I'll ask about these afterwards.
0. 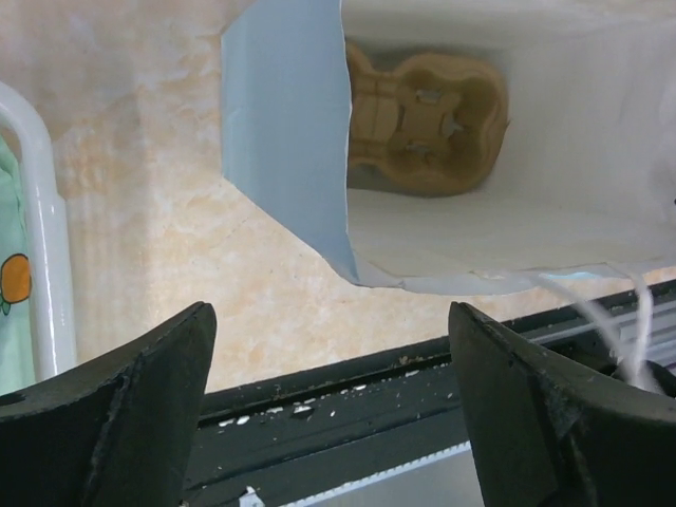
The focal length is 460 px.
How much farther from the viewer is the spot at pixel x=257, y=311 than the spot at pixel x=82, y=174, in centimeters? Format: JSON {"estimate_cm": 8.2}
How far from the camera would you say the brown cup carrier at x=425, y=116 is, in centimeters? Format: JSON {"estimate_cm": 39.2}
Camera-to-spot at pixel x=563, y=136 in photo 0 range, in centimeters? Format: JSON {"estimate_cm": 32.7}
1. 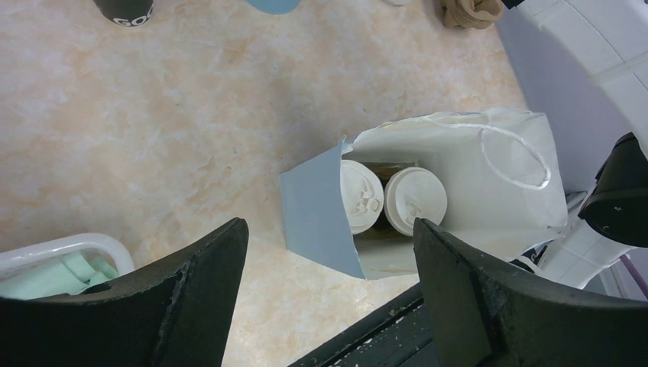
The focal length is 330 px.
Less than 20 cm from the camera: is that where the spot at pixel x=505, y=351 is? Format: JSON {"estimate": true}
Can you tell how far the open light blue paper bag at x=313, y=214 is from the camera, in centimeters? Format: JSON {"estimate_cm": 33.9}
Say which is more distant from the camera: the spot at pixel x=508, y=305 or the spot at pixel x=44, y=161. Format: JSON {"estimate": "spot at pixel x=44, y=161"}
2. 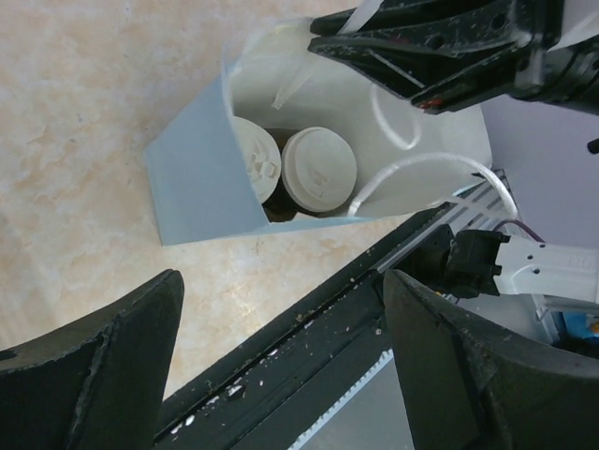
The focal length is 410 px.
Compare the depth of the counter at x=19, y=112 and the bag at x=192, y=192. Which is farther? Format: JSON {"estimate": "counter"}
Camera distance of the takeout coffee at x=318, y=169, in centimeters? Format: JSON {"estimate_cm": 42.5}
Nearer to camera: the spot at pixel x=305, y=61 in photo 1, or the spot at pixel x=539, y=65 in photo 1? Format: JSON {"estimate": "spot at pixel x=305, y=61 in photo 1"}
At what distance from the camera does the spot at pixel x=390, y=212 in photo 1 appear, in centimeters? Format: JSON {"estimate_cm": 41.8}
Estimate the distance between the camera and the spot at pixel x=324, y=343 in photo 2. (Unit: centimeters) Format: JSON {"estimate_cm": 55.8}
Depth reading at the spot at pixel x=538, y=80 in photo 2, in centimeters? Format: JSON {"estimate_cm": 20.6}
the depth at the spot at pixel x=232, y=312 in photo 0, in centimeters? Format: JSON {"estimate_cm": 41.3}
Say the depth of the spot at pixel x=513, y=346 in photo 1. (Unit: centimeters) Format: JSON {"estimate_cm": 6.8}
